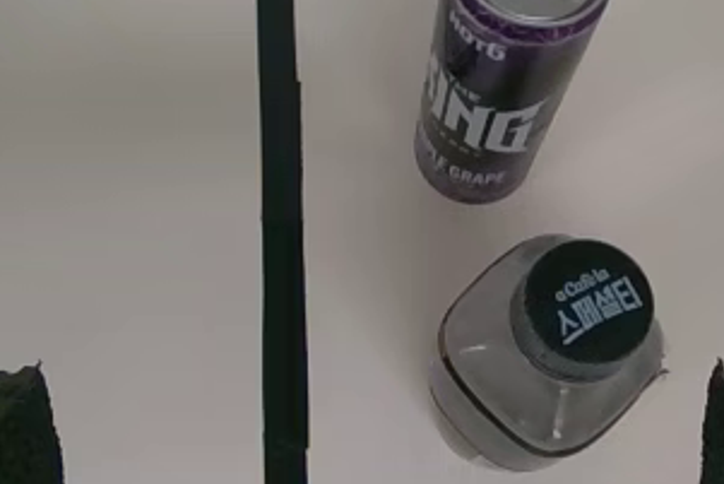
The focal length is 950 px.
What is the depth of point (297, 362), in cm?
42.5
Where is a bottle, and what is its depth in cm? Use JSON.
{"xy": [547, 357], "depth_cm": 27.2}
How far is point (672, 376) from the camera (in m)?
0.442
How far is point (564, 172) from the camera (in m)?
0.462
